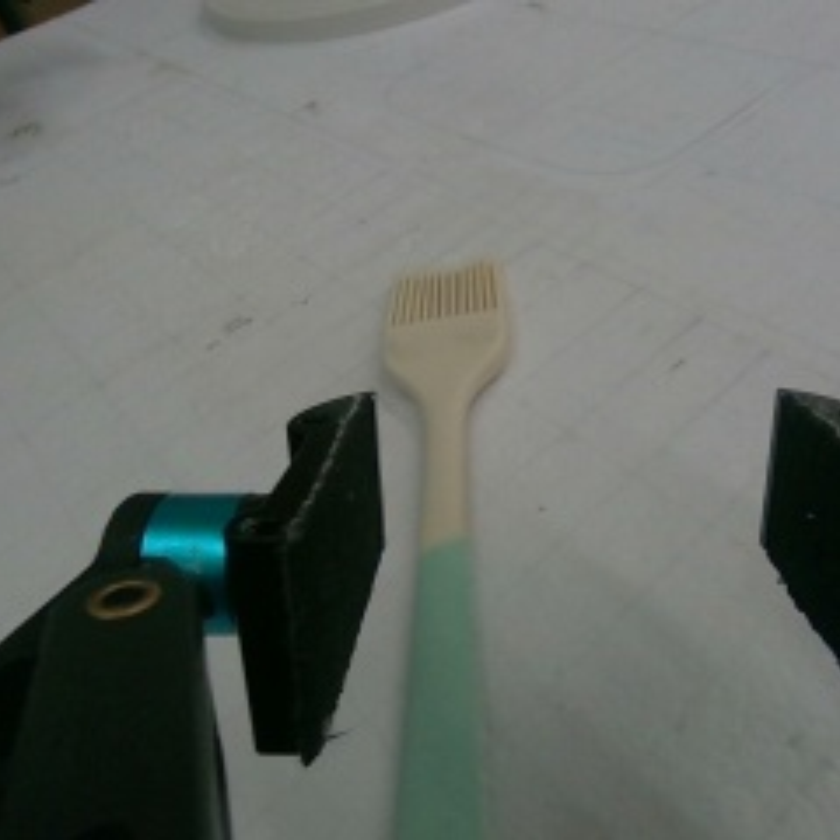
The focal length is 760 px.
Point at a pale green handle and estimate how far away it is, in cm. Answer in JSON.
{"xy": [428, 796], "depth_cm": 12.2}
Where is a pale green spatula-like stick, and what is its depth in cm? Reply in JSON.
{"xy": [449, 337], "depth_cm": 19.7}
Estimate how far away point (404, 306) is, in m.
0.211
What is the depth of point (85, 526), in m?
0.179
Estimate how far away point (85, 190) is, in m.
0.308
